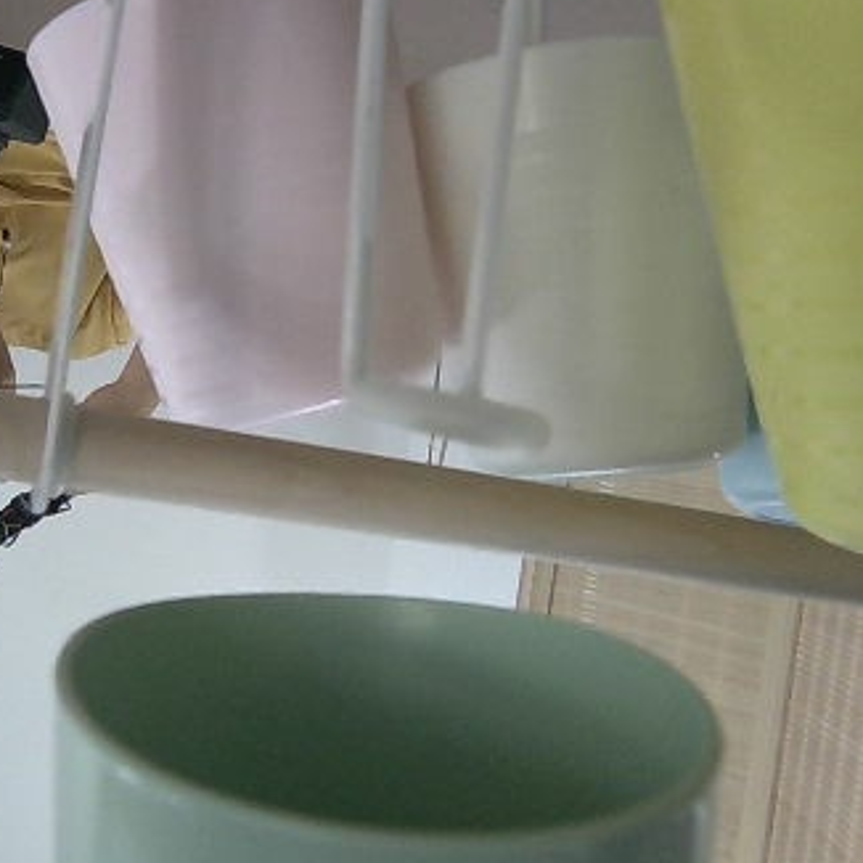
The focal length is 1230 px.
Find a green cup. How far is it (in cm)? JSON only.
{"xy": [284, 761], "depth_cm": 17.5}
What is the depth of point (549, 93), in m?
0.240
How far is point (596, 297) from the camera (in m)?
0.237
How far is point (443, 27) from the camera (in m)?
0.480
